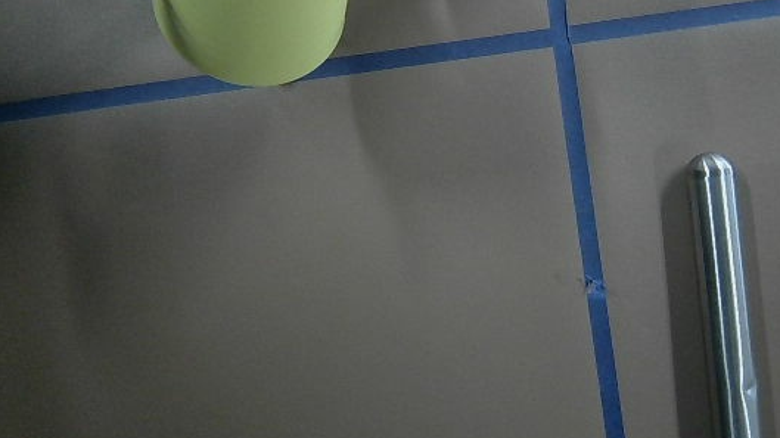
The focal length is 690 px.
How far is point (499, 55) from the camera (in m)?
0.36
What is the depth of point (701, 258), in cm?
35.1
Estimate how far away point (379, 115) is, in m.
0.36
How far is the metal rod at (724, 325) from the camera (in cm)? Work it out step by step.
Actual span ~ 1.8 cm
Endpoints: (711, 327), (747, 323)
Apparent span = sqrt((747 - 711)**2 + (327 - 323)**2) = 36 px
Distance from the camera = focal length * actual span / apparent span = 690 * 1.8 / 36 = 34.5 cm
